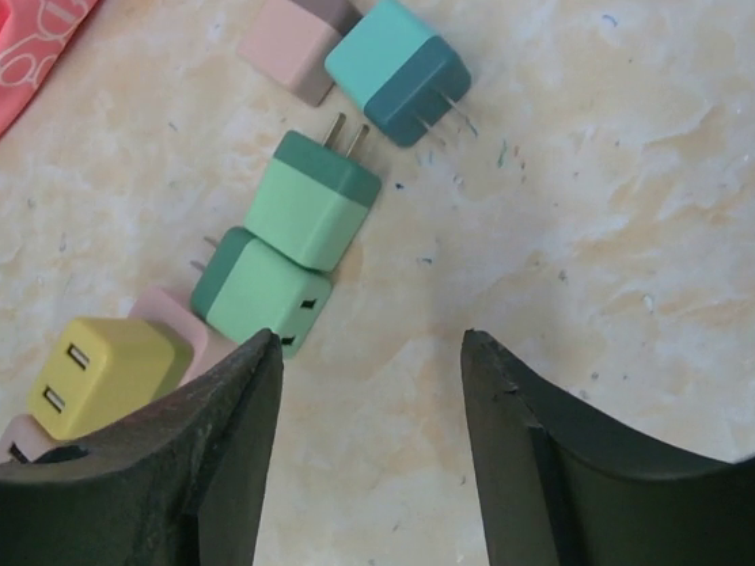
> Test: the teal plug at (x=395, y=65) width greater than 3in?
No.
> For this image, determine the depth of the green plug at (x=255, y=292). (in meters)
0.235
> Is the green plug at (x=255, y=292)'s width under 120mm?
Yes.
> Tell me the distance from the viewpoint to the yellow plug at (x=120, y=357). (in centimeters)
20.4
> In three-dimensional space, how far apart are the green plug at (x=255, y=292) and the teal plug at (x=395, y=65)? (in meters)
0.104
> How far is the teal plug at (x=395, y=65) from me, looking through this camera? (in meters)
0.225
